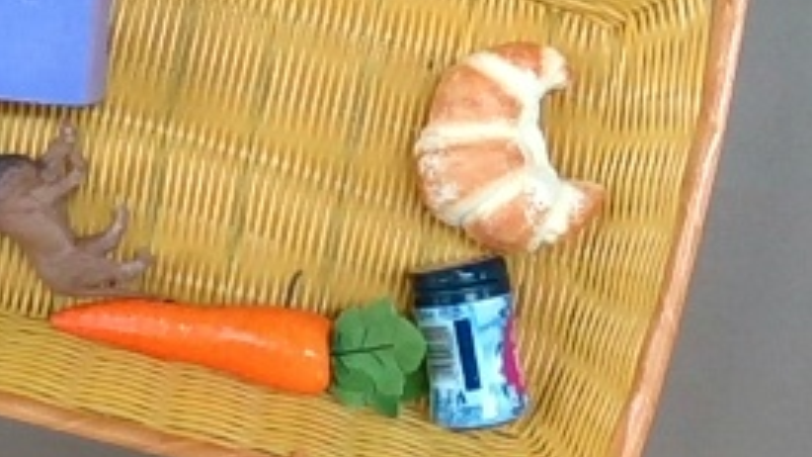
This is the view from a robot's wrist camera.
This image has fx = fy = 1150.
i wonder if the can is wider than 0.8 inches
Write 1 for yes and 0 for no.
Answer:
1
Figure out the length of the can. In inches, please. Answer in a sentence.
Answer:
That's around 3.0 inches.
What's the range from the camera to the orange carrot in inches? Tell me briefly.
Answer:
Depth: 21.9 inches.
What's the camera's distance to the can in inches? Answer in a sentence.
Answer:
The camera is 21.3 inches from the can.
